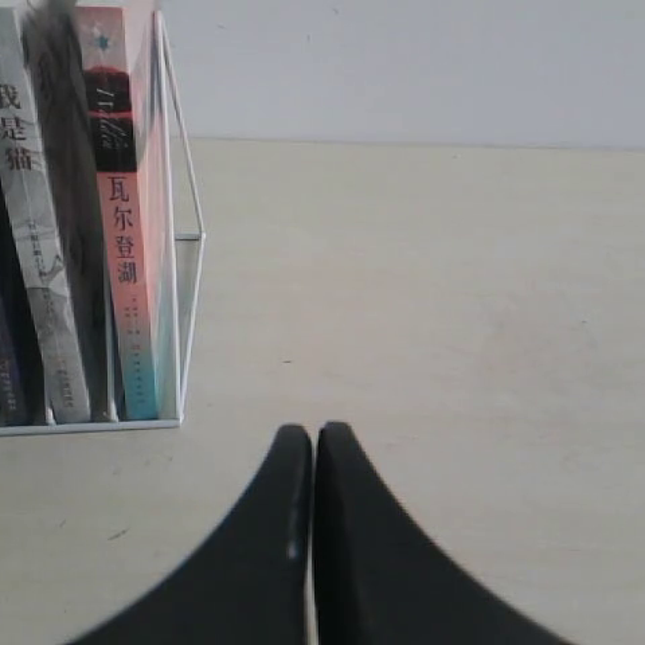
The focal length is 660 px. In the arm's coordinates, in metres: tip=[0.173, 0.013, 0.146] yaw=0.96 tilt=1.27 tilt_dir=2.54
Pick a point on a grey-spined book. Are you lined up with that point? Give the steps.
Grey-spined book: at (20, 217)
Spot straight below the gripper: below the image
Error right in the image ≈ -0.122 m
Error up in the image ≈ 0.162 m
Image right, in the arm's axes = (cos(yaw), sin(yaw)) = (cos(0.96), sin(0.96)) = (0.574, 0.819)
Image up, in the arm's axes = (-sin(yaw), cos(yaw)) = (-0.819, 0.574)
Move = error right * image right + error up * image up = -0.122 * (0.574, 0.819) + 0.162 * (-0.819, 0.574) = (-0.203, -0.007) m
Target = tip + move = (0.173, 0.013) + (-0.203, -0.007) = (-0.030, 0.006) m
Length of the move = sqrt((-0.203)^2 + (-0.007)^2) = 0.203 m
Lined up (within 0.02 m)? 0.203 >= 0.02, so no
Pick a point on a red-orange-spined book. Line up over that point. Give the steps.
Red-orange-spined book: at (122, 229)
Spot straight below the gripper: below the image
Error right in the image ≈ -0.083 m
Error up in the image ≈ 0.168 m
Image right, in the arm's axes = (cos(yaw), sin(yaw)) = (cos(0.96), sin(0.96)) = (0.574, 0.819)
Image up, in the arm's axes = (-sin(yaw), cos(yaw)) = (-0.819, 0.574)
Move = error right * image right + error up * image up = -0.083 * (0.574, 0.819) + 0.168 * (-0.819, 0.574) = (-0.185, 0.028) m
Target = tip + move = (0.173, 0.013) + (-0.185, 0.028) = (-0.012, 0.041) m
Length of the move = sqrt((-0.185)^2 + 0.028^2) = 0.187 m
Already lined up (within 0.02 m)? 0.187 >= 0.02, so no
